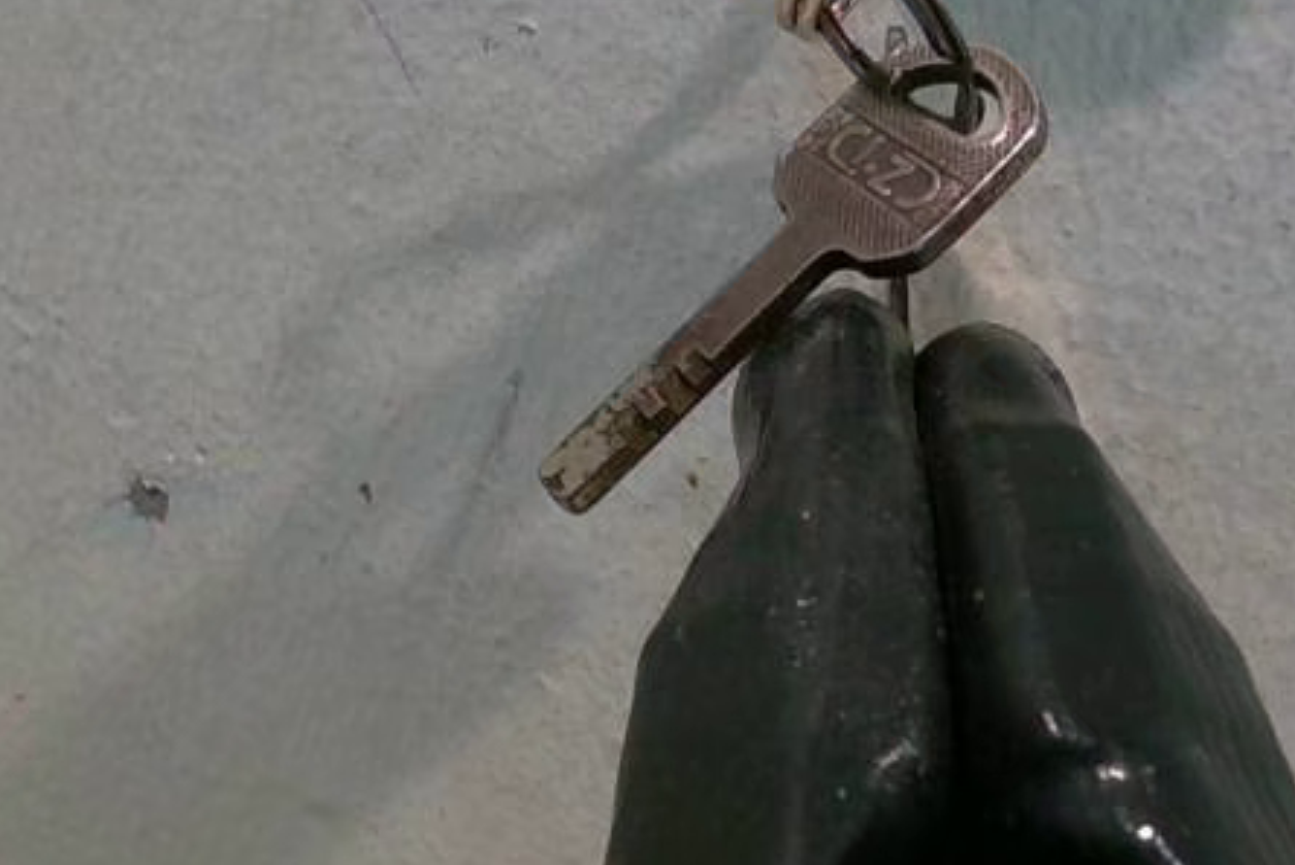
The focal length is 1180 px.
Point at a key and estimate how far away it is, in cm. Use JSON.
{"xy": [883, 182], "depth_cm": 11.2}
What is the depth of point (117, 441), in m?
0.175
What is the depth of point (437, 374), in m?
0.150
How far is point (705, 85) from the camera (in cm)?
12.6
